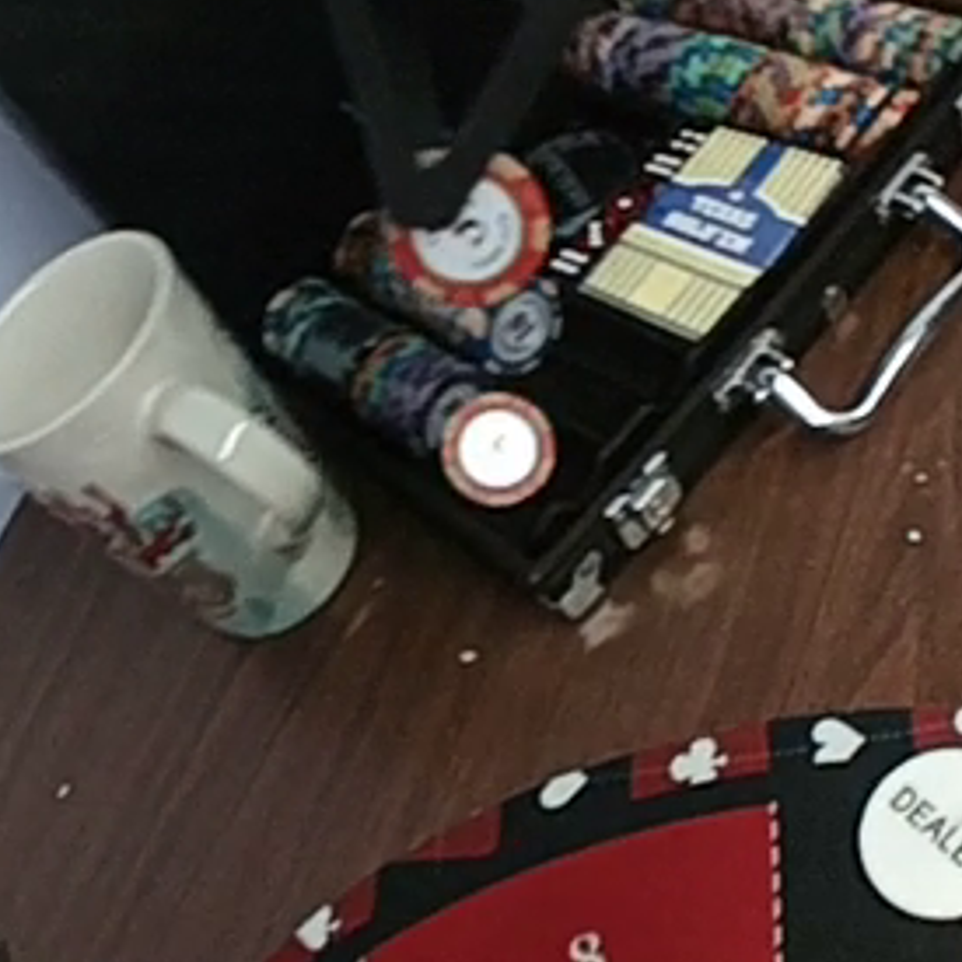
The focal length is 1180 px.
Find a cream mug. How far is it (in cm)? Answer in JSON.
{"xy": [103, 390], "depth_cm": 33.1}
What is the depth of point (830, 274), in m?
0.396
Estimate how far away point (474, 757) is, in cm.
36.6
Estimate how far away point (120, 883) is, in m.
0.391
